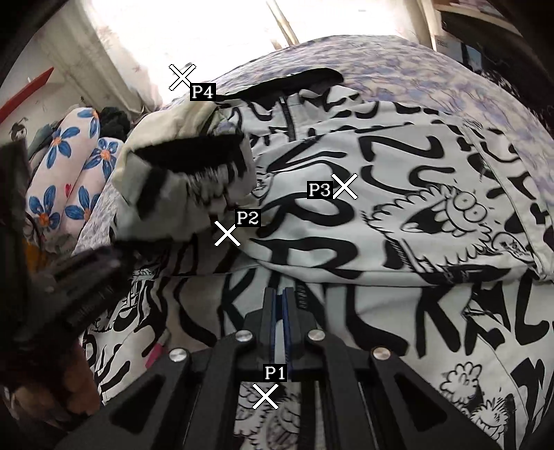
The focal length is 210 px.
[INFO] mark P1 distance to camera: 13.8 cm
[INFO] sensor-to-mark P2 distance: 22.2 cm
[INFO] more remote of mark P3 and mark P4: mark P4
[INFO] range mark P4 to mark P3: 146.9 cm
